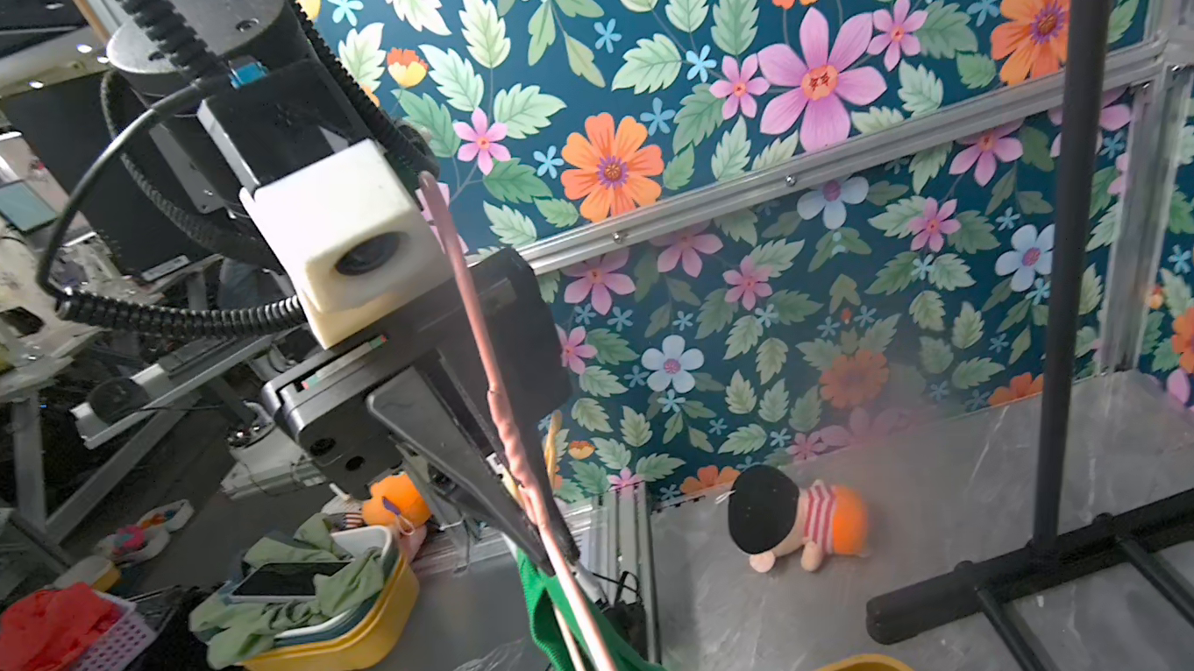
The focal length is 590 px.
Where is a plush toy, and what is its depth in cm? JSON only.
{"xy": [786, 519], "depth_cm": 73.5}
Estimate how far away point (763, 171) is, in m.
0.704
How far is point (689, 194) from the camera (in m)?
0.707
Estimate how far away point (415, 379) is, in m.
0.207
